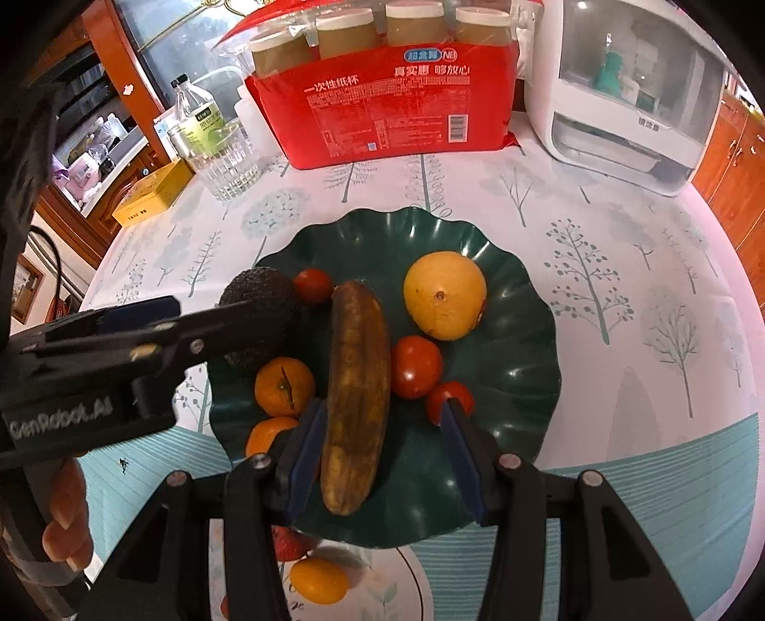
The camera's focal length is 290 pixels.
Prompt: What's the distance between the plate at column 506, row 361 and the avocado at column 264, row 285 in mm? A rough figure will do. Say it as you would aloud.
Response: one hundred sixty-one millimetres

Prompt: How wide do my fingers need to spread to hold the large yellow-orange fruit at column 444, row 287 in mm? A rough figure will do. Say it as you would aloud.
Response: fifty millimetres

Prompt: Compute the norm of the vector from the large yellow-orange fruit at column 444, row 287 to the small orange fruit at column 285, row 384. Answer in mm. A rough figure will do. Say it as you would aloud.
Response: one hundred eight millimetres

